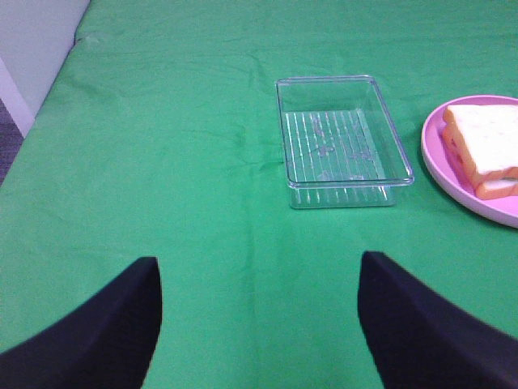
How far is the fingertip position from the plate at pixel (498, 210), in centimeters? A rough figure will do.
38 centimeters.
